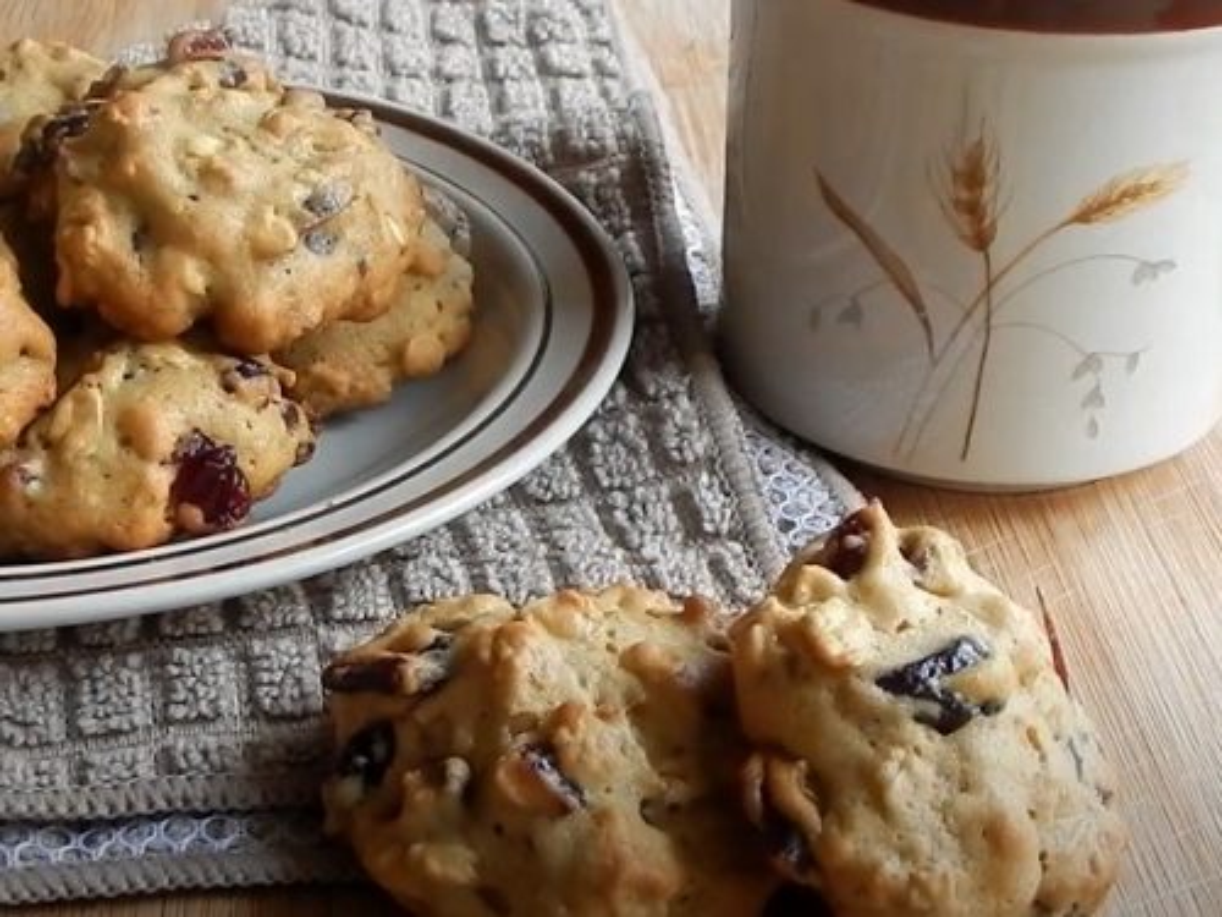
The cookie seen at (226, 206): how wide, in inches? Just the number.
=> 2.4
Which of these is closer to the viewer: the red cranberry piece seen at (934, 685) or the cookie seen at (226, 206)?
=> red cranberry piece
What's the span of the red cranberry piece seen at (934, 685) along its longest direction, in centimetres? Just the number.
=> 1.7
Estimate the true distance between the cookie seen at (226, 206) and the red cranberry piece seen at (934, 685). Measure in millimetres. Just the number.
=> 157
